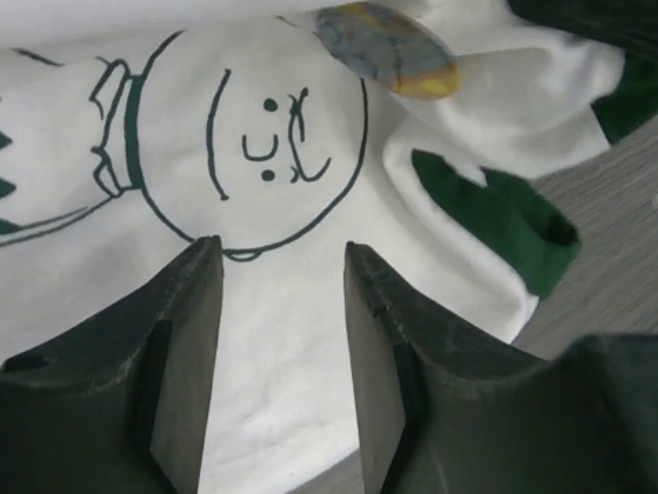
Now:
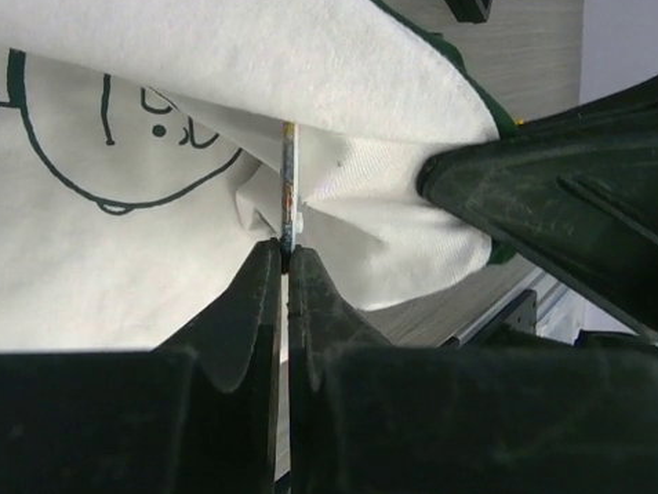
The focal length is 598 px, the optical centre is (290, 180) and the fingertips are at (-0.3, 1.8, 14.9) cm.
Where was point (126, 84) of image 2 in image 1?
[225, 144]
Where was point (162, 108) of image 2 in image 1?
[265, 154]
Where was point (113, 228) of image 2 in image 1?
[247, 274]
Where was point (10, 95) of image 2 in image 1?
[131, 179]
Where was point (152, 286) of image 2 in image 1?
[302, 320]
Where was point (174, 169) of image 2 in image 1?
[293, 208]
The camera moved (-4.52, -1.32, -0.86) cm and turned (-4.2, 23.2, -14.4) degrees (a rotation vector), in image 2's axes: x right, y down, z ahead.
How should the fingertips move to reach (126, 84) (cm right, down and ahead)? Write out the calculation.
Same point in image 1: (225, 144)
Lens distortion: small
Without the rotation = (225, 144) rotated by (4.2, -23.2, 14.4) degrees = (-26, 41)
Parallax in x = -26 - 126 = -152 px
Pixels from centre = -26 - 290 = -316 px
Depth = (focal length * move right - pixels from centre * move ahead) / parallax = (598 * (-4.52) - (-316) * (-0.86)) / (-152) = (-2702.96 - 271.76) / (-152) = -2974.72 / (-152) = 19.6 cm
Right of the camera = (x - centre x) * depth / focal length = (126 - 290) * 19.6 / 598 = -5.4 cm
Down from the camera = (y - centre y) * depth / focal length = (84 - 180) * 19.6 / 598 = -3.1 cm
Offset = (right, down, depth) - fingertips = (-5.4, -3.1, 19.6) - (-0.3, 1.8, 14.9) = (-5.1, -4.9, 4.7) cm
Would the fingertips close on that exact spot? no
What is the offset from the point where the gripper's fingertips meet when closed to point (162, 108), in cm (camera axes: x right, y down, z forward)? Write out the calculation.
Same point in image 1: (265, 154)
Lens distortion: small
Without the rotation = (265, 154) rotated by (4.2, -23.2, 14.4) degrees = (20, 66)
Parallax in x = 20 - 162 = -142 px
Pixels from centre = 20 - 290 = -270 px
Depth = (focal length * move right - pixels from centre * move ahead) / parallax = (598 * (-4.52) - (-270) * (-0.86)) / (-142) = (-2702.96 - 232.2) / (-142) = -2935.16 / (-142) = 20.7 cm
Right of the camera = (x - centre x) * depth / focal length = (162 - 290) * 20.7 / 598 = -4.4 cm
Down from the camera = (y - centre y) * depth / focal length = (108 - 180) * 20.7 / 598 = -2.5 cm
Offset = (right, down, depth) - fingertips = (-4.4, -2.5, 20.7) - (-0.3, 1.8, 14.9) = (-4.1, -4.3, 5.8) cm
Would the fingertips close on that exact spot? no
